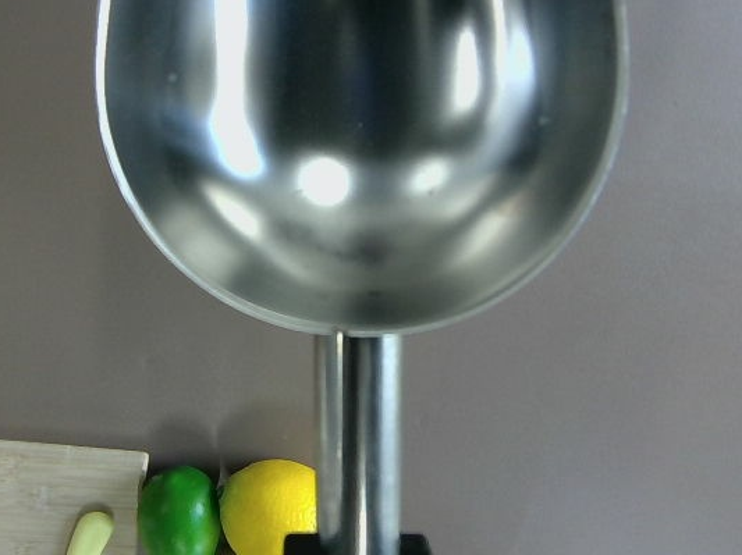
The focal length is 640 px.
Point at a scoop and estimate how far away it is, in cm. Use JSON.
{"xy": [361, 88], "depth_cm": 13.1}
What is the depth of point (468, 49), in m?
0.132
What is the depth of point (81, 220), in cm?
36.4
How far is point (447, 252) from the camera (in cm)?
13.4
